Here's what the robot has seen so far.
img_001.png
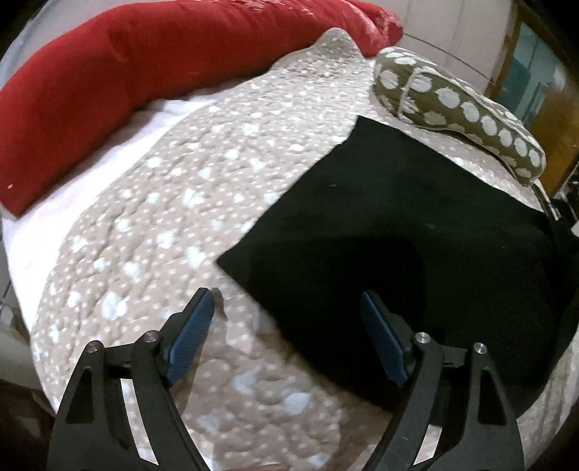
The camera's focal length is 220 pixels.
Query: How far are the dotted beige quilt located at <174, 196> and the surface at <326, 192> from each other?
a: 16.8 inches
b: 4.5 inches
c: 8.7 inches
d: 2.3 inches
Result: b
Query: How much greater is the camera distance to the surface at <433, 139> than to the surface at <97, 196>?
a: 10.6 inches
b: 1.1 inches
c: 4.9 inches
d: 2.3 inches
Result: c
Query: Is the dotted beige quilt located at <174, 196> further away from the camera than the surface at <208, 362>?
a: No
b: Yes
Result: b
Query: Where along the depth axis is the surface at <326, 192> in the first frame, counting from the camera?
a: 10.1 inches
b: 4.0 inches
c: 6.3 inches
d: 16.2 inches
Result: c
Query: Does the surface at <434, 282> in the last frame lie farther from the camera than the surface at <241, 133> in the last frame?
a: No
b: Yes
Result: a
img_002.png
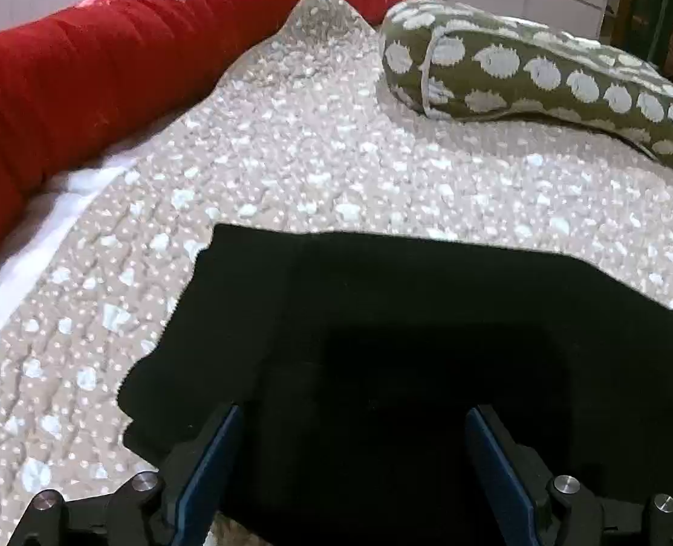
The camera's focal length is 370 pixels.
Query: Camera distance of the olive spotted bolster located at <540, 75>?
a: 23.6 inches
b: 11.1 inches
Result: b
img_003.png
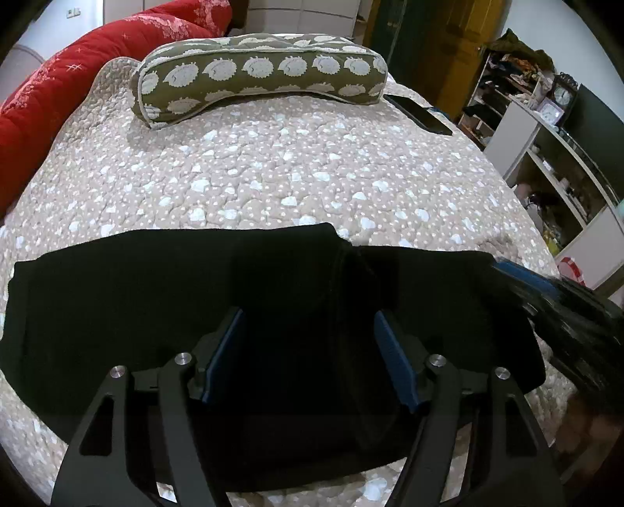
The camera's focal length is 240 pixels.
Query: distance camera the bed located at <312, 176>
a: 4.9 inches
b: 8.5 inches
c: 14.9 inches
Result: b
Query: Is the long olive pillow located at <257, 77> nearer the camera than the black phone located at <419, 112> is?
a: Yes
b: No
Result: a
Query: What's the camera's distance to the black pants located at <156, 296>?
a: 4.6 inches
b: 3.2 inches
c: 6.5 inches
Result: a
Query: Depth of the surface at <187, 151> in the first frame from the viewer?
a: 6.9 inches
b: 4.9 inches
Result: a
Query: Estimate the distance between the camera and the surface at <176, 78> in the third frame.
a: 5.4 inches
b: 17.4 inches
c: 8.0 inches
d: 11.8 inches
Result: c
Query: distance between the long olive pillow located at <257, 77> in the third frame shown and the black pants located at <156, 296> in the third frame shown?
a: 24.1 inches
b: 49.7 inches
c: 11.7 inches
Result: c
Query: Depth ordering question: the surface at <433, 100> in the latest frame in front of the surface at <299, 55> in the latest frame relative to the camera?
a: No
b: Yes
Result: a
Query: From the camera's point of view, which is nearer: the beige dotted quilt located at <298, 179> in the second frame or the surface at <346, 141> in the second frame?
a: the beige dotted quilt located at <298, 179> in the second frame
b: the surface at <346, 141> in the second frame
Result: a
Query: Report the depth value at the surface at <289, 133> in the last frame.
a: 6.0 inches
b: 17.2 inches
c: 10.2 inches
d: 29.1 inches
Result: c
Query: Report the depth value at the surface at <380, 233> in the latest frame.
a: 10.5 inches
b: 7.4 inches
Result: b
